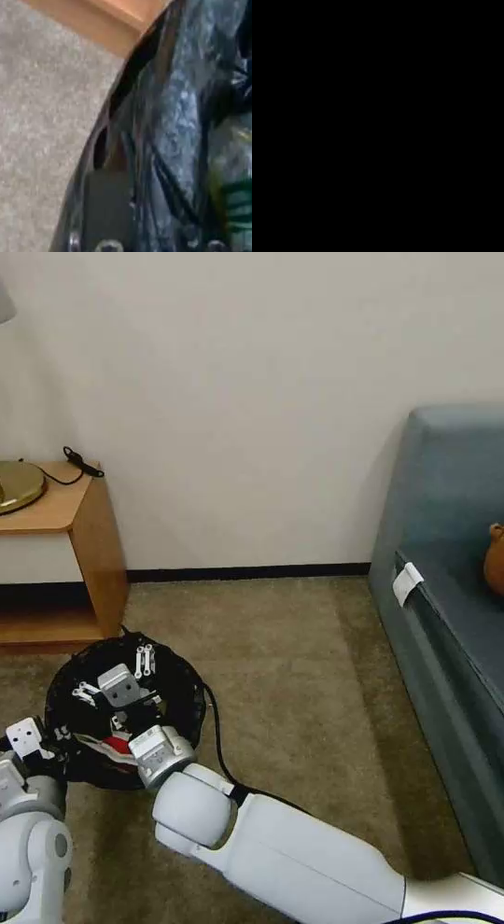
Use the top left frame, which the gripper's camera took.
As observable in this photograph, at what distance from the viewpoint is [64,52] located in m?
0.563

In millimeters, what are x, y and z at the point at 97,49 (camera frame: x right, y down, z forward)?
(-44, -86, 584)

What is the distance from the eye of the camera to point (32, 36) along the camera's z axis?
56.2cm

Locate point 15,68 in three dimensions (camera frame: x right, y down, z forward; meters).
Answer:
(-0.153, -0.059, 0.520)

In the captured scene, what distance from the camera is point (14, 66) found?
1.715 feet

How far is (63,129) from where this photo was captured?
49.0cm

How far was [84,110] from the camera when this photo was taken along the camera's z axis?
1.692ft

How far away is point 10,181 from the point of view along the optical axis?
1.404ft

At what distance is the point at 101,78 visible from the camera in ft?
1.824

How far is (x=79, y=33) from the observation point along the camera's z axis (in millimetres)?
590

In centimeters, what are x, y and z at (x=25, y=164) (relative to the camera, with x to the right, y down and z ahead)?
(-12.0, 3.5, 44.6)

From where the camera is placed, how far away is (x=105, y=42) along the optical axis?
22.90 inches
